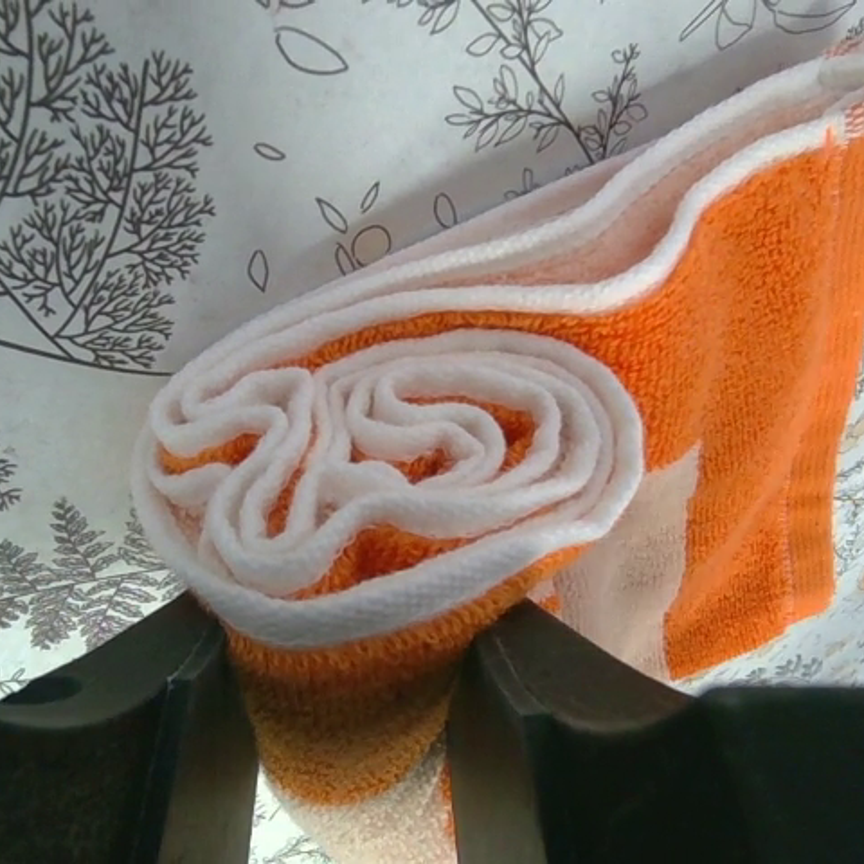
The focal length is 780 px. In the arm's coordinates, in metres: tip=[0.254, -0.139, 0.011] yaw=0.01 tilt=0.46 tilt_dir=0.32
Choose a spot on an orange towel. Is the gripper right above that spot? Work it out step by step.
Orange towel: at (526, 418)
Where the gripper would land: (326, 493)
Offset right in the picture ≈ 0.018 m
Offset up in the picture ≈ 0.041 m
Picture right, in the arm's axes = (cos(yaw), sin(yaw)) = (cos(0.01), sin(0.01)) = (1.000, 0.010)
Picture up, in the arm's axes = (-sin(yaw), cos(yaw)) = (-0.010, 1.000)
Move = offset right * picture right + offset up * picture up = 0.018 * (1.000, 0.010) + 0.041 * (-0.010, 1.000) = (0.018, 0.041) m
New position = tip + move = (0.254, -0.139) + (0.018, 0.041) = (0.272, -0.098) m
Length of the move = sqrt(0.018^2 + 0.041^2) = 0.045 m
Lined up (within 0.02 m)? 0.045 >= 0.02, so no
